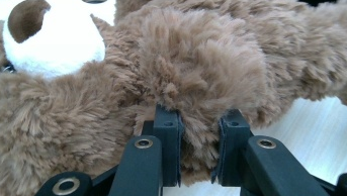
Between the point at (214, 186) and the point at (118, 106), the nearer to the camera turns out to be the point at (118, 106).
Behind the bear at (201, 69), at a greater camera distance, sits the point at (303, 64), by 2.8 centimetres.
From the viewpoint of this photo, the point at (168, 22) is 9.8 centimetres away.
Between the point at (294, 107) and the point at (278, 9), the nearer to the camera turns out to be the point at (278, 9).
From where the picture was taken, the point at (182, 72) is about 9.2 centimetres away.
The vector from the bear at (201, 69) to the point at (303, 64) has a length of 6.6 centimetres.
